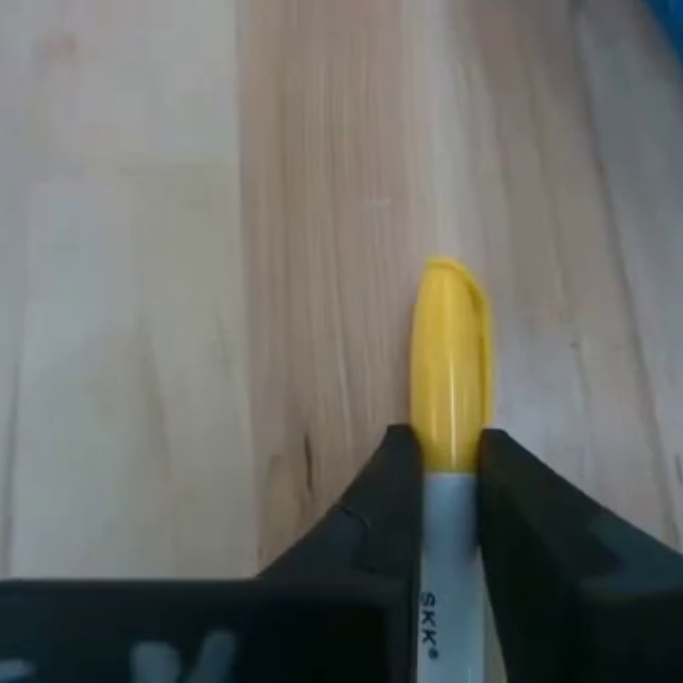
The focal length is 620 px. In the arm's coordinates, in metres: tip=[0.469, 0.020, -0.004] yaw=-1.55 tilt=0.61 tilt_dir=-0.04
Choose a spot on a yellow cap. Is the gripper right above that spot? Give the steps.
Yellow cap: at (448, 361)
Going straight down, the gripper lands at: (447, 452)
Gap right in the picture ≈ -0.001 m
Gap up in the picture ≈ 0.015 m
Picture right, in the arm's axes = (cos(yaw), sin(yaw)) = (cos(-1.55), sin(-1.55)) = (0.021, -1.000)
Picture up, in the arm's axes = (-sin(yaw), cos(yaw)) = (1.000, 0.021)
Move = gap right × picture right + gap up × picture up = -0.001 × (0.021, -1.000) + 0.015 × (1.000, 0.021) = (0.015, 0.001) m
Goal = tip + move = (0.469, 0.020) + (0.015, 0.001) = (0.484, 0.021) m
Distance to move = √(0.015² + 0.001²) = 0.015 m
Lined up (within 0.02 m)? 0.015 < 0.02, so yes
